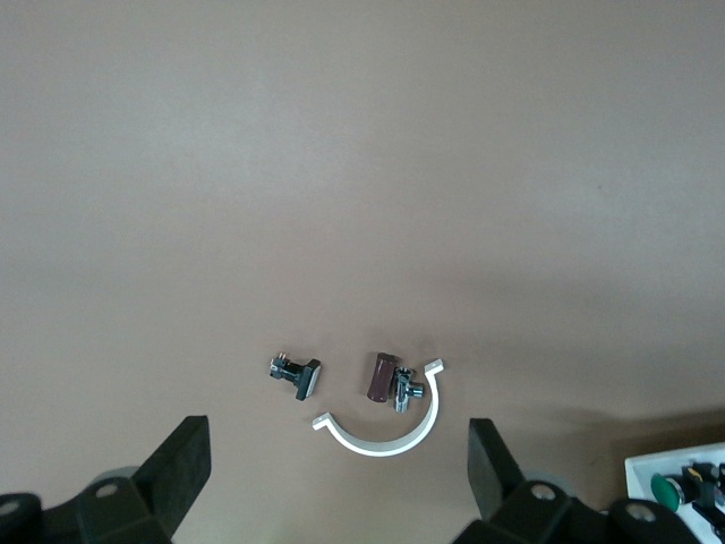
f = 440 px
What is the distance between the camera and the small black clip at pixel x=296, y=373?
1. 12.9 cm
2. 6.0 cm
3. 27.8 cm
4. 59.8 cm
4
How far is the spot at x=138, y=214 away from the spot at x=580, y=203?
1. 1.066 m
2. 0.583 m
2
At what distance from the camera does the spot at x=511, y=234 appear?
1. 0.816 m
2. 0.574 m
2
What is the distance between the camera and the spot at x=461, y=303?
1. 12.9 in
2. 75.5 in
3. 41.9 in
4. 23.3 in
4
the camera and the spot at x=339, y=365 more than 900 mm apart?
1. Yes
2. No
2
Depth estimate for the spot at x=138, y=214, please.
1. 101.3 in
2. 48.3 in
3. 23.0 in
3
